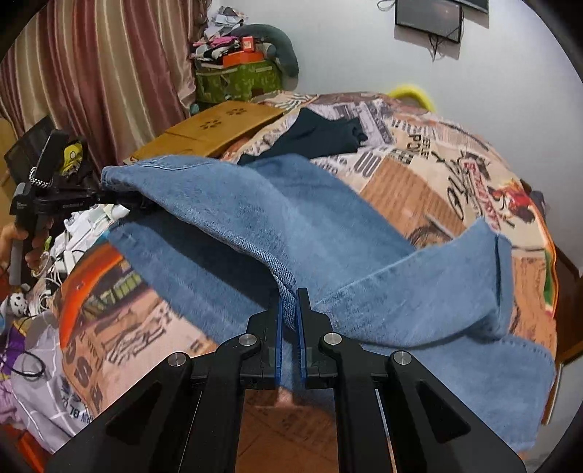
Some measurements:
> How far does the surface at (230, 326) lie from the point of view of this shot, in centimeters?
13.0 cm
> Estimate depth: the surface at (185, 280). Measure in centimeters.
15.5 cm
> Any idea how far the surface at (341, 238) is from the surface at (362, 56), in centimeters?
153.0 cm
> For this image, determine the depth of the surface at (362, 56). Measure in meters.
1.035 m
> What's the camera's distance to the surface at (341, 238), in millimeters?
215 mm
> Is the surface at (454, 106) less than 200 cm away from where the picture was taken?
Yes
